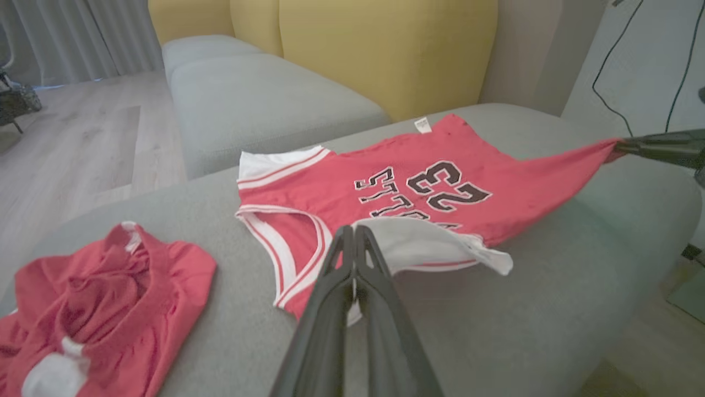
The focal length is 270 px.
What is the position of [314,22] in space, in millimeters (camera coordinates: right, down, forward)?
(-148, -718, 1138)

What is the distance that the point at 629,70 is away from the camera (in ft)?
2.341

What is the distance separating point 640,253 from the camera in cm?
33.7

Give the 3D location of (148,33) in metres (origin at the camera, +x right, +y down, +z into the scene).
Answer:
(-2.170, -1.700, 2.825)

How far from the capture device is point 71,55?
2.567m

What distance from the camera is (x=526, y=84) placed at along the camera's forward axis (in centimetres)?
78.2

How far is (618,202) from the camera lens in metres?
0.394

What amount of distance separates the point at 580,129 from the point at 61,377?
2.921 ft

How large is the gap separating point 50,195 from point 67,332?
1.341m

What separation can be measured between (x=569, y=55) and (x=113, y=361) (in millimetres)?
1127

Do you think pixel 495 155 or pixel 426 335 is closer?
pixel 426 335

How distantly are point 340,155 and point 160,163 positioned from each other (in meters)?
1.201

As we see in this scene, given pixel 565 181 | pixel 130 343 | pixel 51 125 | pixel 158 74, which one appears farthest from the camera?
pixel 158 74

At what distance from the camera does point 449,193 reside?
373mm

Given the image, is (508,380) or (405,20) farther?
(405,20)

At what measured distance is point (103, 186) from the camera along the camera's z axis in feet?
3.666

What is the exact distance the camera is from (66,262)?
26.8 cm

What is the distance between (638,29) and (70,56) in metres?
4.180

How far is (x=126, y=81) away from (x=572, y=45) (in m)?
3.438

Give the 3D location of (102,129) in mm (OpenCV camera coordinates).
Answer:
(-1525, -376, 1611)

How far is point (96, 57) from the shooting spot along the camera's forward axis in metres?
2.686

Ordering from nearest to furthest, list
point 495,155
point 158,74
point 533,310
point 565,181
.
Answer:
1. point 533,310
2. point 565,181
3. point 495,155
4. point 158,74
